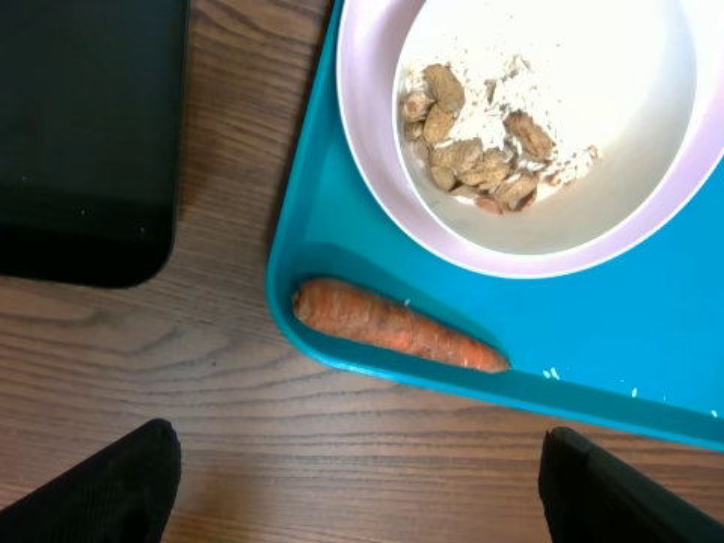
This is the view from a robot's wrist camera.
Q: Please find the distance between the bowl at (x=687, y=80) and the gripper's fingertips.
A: ~197 mm
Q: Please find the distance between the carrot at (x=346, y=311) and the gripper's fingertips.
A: ~136 mm
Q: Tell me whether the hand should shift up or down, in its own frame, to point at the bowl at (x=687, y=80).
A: up
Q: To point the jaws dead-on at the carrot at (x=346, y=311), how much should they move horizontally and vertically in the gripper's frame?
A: left: 7 mm, down: 45 mm
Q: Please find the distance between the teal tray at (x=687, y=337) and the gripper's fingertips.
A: ~272 mm
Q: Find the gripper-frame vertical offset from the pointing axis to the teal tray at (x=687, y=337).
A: down: 88 mm
